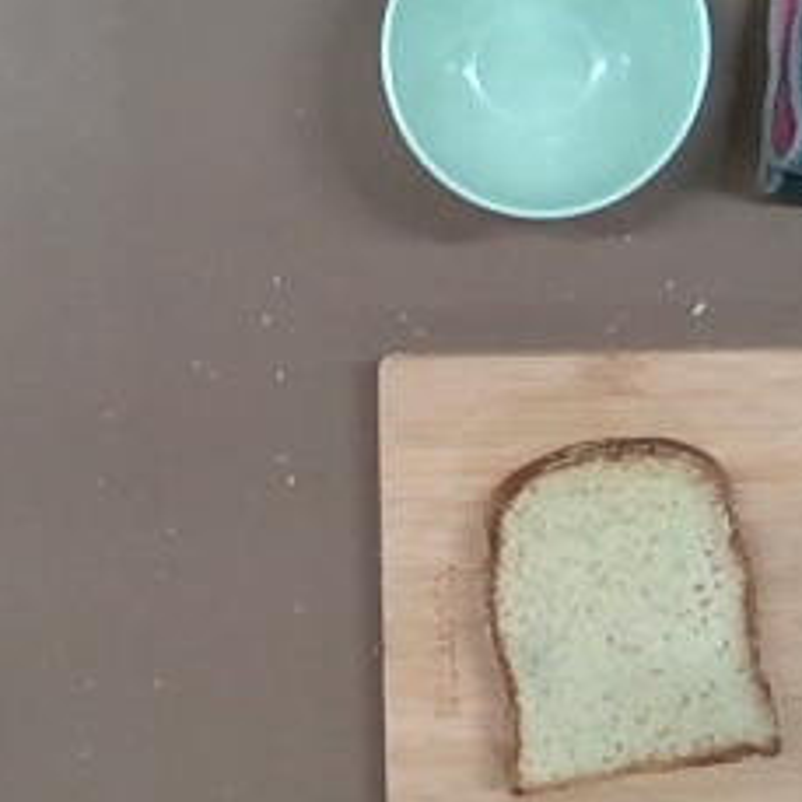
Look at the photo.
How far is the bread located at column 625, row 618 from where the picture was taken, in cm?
Approx. 55.5 cm.
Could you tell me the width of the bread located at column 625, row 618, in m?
Approx. 0.107 m.
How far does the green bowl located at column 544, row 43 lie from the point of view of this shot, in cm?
Approx. 53.0 cm.
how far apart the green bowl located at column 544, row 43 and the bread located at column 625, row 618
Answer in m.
Approx. 0.232 m.
